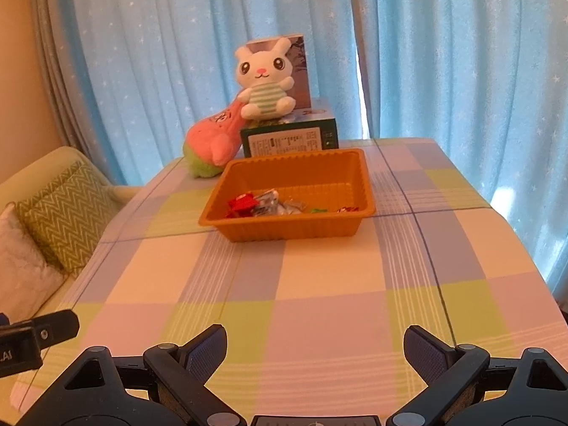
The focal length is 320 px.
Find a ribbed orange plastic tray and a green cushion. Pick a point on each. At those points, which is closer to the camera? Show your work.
Ribbed orange plastic tray: pixel (327, 179), depth ≈ 62.5 cm
Green cushion: pixel (66, 218), depth ≈ 99.0 cm
Compare the depths: 62.5 < 99.0
Closer to the camera: ribbed orange plastic tray
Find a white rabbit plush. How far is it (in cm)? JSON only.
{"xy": [263, 72], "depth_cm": 58.1}
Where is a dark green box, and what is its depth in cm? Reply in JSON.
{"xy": [305, 130], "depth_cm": 62.8}
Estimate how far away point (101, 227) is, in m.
1.12
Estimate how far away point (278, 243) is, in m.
0.52
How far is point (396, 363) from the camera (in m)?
0.33
